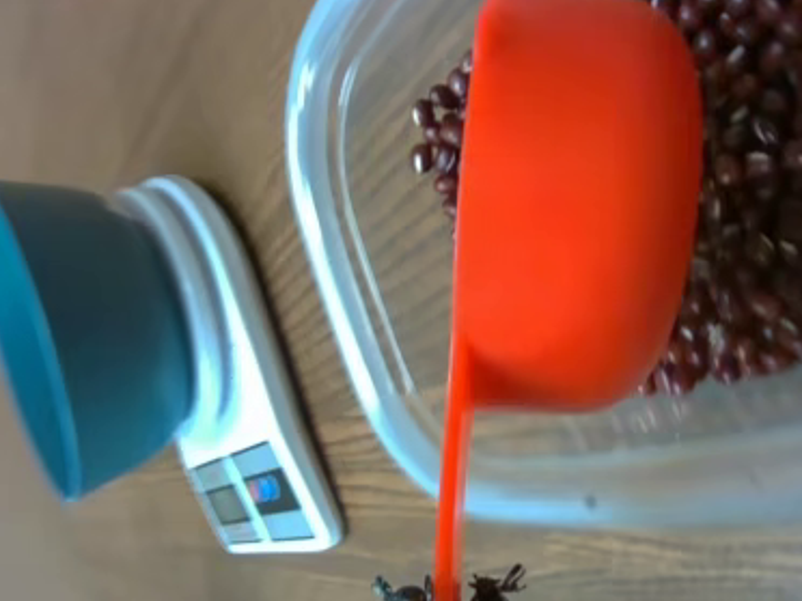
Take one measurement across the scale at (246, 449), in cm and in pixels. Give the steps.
True size ≈ 21.2 cm
Edge pixels: (150, 179), (284, 552)
Apparent size = √((284 - 150)² + (552 - 179)²) = 396 px
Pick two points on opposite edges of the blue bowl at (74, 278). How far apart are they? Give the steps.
True size ≈ 13.7 cm
Edge pixels: (41, 186), (136, 466)
Apparent size = √((136 - 41)² + (466 - 186)²) = 296 px
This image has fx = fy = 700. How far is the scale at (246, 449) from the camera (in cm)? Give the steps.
Distance from the camera = focal length × true size / apparent size = 700 × 21.2 / 396 = 37.5 cm
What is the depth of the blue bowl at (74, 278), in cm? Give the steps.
Distance from the camera = focal length × true size / apparent size = 700 × 13.7 / 296 = 32.4 cm
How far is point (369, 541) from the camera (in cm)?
34.0
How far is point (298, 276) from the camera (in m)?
0.33
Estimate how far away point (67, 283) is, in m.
0.29
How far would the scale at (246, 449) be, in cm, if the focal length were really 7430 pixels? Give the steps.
Distance from the camera = focal length × true size / apparent size = 7430 × 21.2 / 396 = 397.8 cm
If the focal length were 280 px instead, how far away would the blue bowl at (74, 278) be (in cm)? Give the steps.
Distance from the camera = focal length × true size / apparent size = 280 × 13.7 / 296 = 13.0 cm
